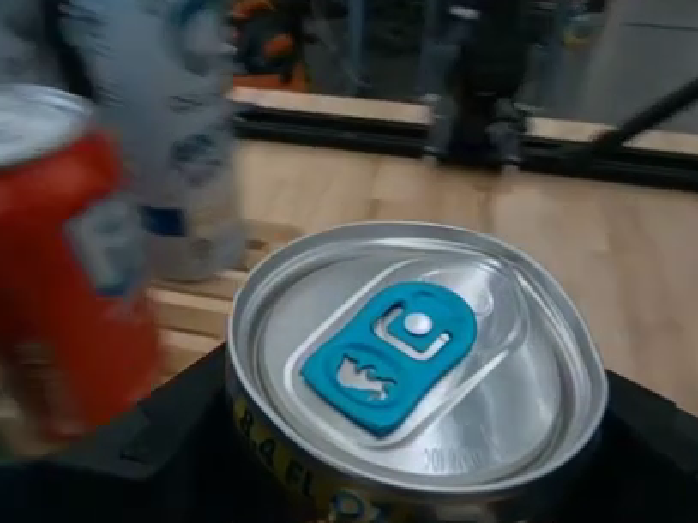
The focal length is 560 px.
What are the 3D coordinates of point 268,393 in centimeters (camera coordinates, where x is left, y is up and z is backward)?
(1.1, -1.7, -7.3)

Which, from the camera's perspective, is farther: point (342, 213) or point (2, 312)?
point (342, 213)

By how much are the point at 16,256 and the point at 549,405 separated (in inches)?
6.04

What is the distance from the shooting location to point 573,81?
3223 millimetres

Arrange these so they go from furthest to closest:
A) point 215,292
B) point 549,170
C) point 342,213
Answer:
1. point 549,170
2. point 342,213
3. point 215,292

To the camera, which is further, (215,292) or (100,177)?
(215,292)

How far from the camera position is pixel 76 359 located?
191mm

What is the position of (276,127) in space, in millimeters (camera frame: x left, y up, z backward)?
(108, 199, -834)

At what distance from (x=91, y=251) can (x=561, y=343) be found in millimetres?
148

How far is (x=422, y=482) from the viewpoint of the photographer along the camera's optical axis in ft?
0.209

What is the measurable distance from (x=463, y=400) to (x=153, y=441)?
3.9cm

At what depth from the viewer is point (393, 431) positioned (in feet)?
0.229

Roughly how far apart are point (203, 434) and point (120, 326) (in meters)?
0.146

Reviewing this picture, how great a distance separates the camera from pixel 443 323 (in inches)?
3.25

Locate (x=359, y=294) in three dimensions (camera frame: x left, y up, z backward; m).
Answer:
(-0.002, -0.005, -0.089)

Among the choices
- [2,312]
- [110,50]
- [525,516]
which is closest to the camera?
[525,516]

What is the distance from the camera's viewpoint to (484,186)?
732mm

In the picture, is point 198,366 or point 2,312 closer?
point 198,366

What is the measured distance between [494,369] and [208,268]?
0.783 feet

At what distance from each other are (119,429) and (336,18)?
135.96 inches

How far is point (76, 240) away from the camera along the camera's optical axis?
16.9 centimetres

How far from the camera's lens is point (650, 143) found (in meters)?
0.829

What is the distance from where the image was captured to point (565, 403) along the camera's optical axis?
0.249ft
